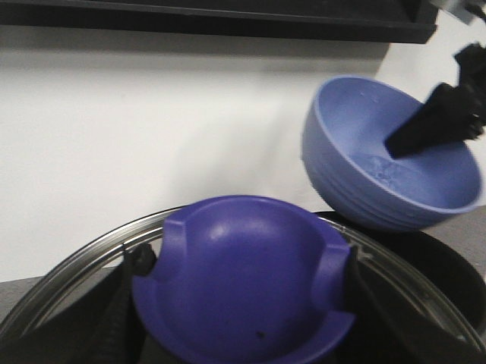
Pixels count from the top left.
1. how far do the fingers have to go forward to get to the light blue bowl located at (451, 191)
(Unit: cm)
Around 18.9 centimetres.
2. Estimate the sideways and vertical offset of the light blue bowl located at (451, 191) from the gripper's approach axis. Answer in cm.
Right: 17.7 centimetres, down: 5.8 centimetres.
